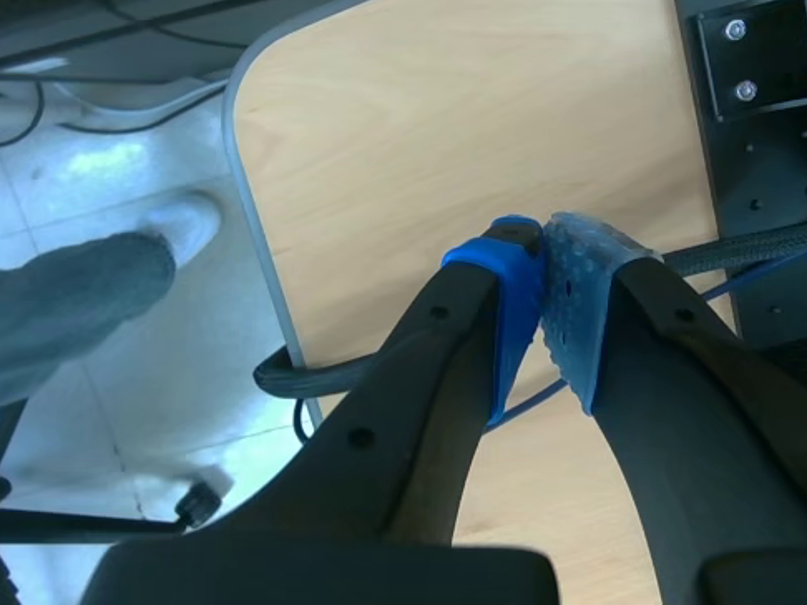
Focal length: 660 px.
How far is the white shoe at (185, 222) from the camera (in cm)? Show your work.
Physical span ≈ 9.1 cm
Endpoints: (168, 203), (206, 244)
Span in the image = √((206 - 168)² + (244 - 203)²) = 56 px
Depth = focal length × physical span / span in the image = 660 × 9.1 / 56 = 107.2 cm
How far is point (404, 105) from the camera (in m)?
0.33
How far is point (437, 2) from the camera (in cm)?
32.4
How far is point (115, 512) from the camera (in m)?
1.21
